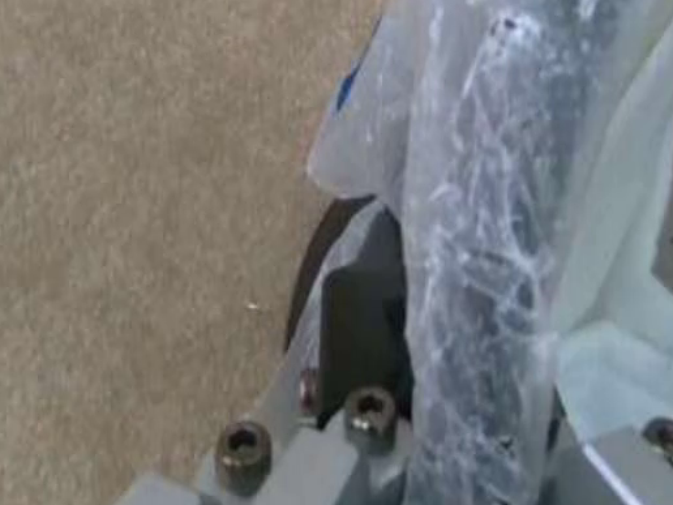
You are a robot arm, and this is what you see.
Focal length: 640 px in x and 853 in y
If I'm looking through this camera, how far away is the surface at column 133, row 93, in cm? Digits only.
38.1
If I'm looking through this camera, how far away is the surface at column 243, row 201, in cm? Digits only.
37.8
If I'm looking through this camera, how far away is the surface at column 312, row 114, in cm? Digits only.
39.6
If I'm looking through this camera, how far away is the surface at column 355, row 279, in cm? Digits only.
12.4
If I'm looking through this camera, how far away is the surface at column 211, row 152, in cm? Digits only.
38.1
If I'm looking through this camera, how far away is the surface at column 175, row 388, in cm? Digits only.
35.2
